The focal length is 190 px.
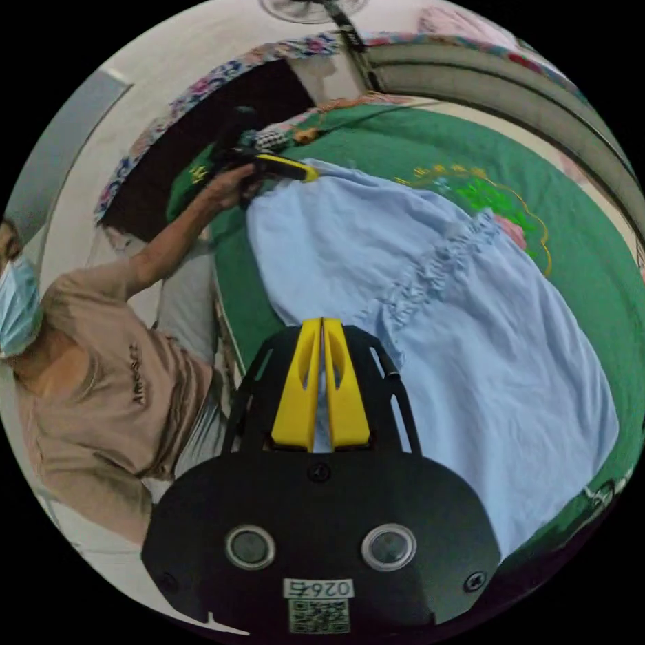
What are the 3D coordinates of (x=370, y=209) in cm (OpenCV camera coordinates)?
(8.0, -19.0, 29.0)

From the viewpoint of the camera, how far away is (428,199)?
25.3 cm

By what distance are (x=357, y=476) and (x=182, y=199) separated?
3.244ft

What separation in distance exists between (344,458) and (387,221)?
0.32 m

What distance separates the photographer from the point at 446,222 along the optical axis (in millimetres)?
228

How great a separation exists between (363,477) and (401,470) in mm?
11

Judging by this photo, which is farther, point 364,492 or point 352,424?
point 352,424

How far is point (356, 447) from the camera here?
59 millimetres

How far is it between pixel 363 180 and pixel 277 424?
405mm

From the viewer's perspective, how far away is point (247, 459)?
0.05 m

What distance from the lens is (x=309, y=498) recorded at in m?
0.04

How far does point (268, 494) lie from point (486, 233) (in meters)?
0.34

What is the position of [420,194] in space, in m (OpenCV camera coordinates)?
(0.164, -0.215, 0.260)

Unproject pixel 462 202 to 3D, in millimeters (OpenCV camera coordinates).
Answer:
(257, -222, 262)

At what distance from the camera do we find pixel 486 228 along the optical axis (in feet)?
0.66

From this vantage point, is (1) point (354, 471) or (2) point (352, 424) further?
(2) point (352, 424)

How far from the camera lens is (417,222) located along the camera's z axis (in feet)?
0.83

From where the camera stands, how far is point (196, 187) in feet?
1.87

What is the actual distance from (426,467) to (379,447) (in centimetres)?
1.8

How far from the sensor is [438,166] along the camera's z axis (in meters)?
0.31
